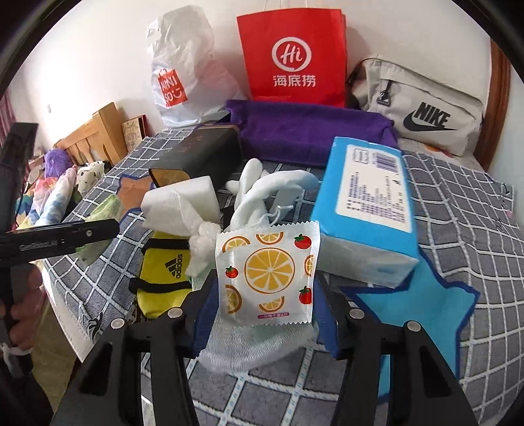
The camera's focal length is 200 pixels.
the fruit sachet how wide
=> About 5.5 centimeters.
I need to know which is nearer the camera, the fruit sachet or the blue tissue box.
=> The fruit sachet.
